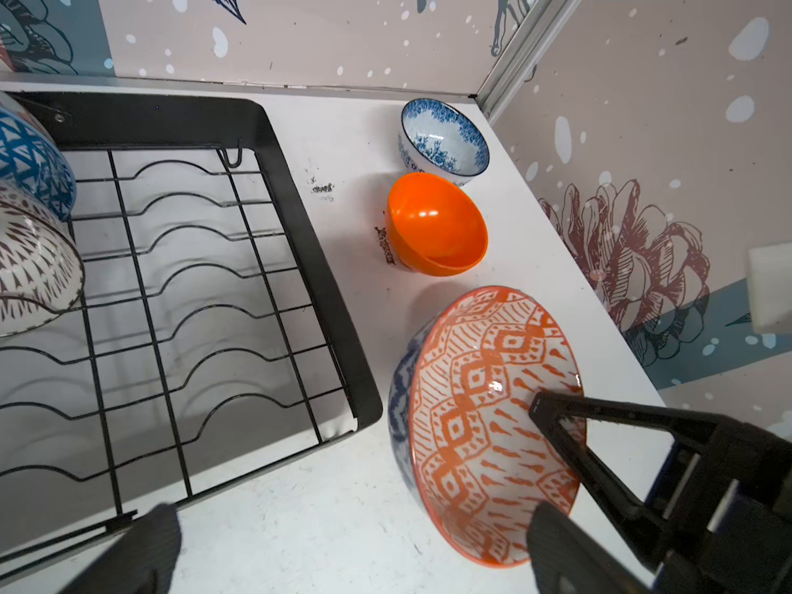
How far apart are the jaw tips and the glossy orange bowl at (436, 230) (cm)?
34.2
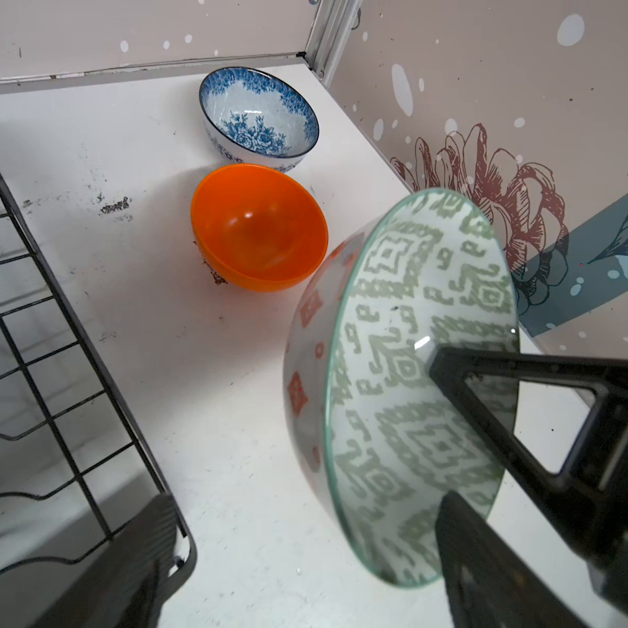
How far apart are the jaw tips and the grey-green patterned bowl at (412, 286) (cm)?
10.3
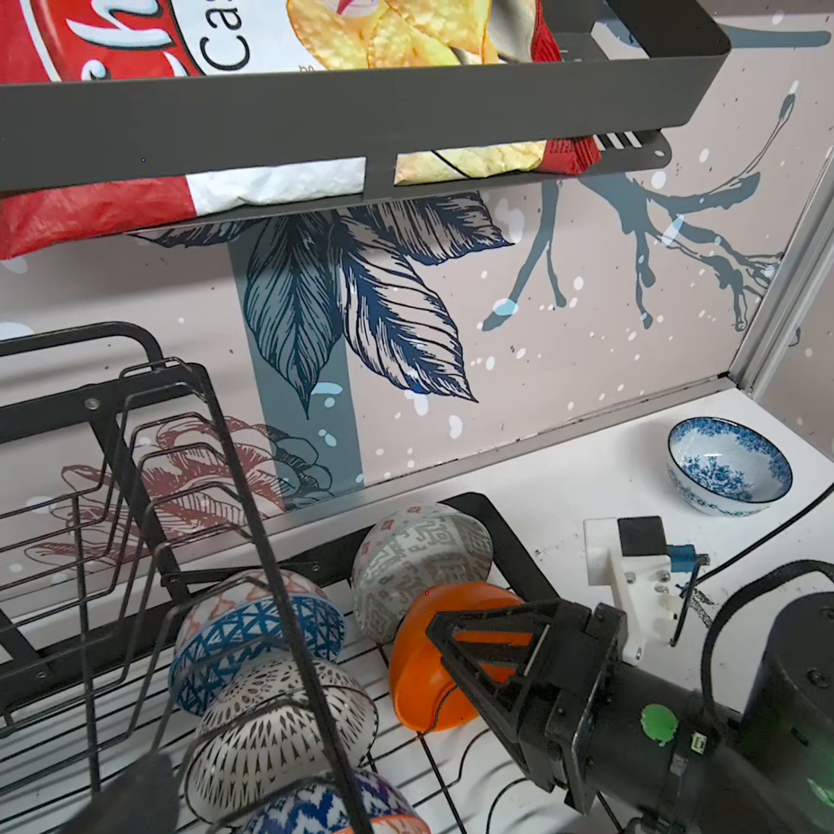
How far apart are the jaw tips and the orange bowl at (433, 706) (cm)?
30.5
